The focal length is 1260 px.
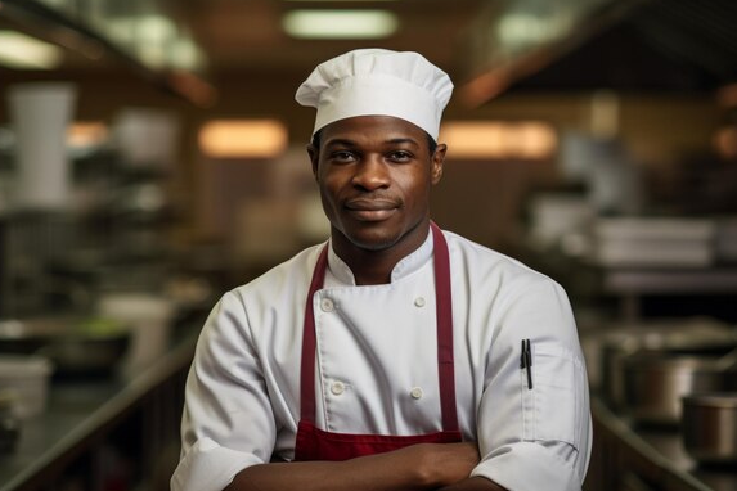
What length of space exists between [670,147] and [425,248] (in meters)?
12.3

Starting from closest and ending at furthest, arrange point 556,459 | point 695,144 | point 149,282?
point 556,459 → point 149,282 → point 695,144

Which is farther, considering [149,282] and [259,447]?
[149,282]

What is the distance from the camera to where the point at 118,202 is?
7.32 meters

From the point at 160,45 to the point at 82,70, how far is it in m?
8.25

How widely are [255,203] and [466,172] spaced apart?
1953 mm

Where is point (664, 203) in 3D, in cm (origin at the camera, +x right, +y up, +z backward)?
(188, 27, -798)

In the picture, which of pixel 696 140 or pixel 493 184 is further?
pixel 696 140

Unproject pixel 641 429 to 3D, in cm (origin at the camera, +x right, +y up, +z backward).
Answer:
(62, -42, -284)

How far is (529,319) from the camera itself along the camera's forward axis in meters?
1.68

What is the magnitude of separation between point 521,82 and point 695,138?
8703 millimetres

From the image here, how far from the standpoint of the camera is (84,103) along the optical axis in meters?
13.7

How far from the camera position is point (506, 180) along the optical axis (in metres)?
10.6

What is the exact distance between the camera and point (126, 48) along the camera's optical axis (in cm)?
453

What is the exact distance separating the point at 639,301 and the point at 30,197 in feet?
7.55

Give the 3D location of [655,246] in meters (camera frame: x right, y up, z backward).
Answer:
(1.02, 0.00, -4.45)

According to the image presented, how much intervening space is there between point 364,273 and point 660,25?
2.60 meters

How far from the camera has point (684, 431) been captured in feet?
7.87

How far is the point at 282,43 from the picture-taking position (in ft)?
38.4

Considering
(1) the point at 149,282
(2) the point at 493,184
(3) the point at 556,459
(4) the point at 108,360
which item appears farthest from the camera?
(2) the point at 493,184

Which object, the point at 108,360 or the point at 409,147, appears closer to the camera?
the point at 409,147

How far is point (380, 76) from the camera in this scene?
1660 millimetres

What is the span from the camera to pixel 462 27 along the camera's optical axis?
10.7m
